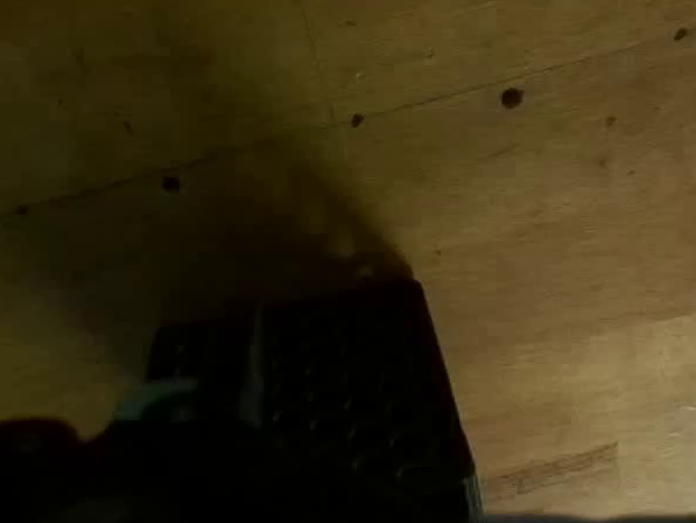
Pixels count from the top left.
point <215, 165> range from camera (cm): 38.9
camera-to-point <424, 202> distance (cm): 40.7
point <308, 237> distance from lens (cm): 41.3
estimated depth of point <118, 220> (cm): 40.0
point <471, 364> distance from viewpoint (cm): 46.1
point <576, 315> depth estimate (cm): 45.0
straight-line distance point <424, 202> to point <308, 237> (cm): 5.8
